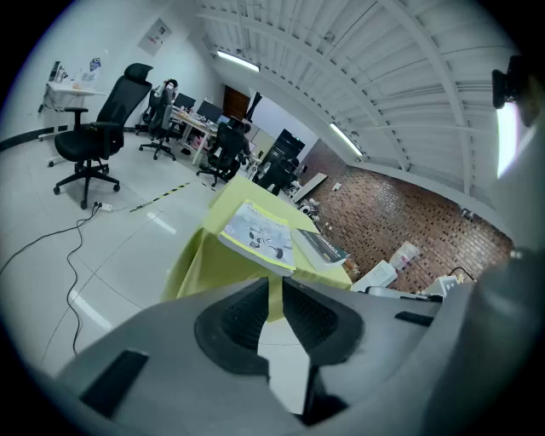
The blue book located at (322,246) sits 0.46 meters from the camera.
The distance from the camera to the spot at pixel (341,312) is 0.06 meters.
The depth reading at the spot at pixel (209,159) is 1.94 meters.
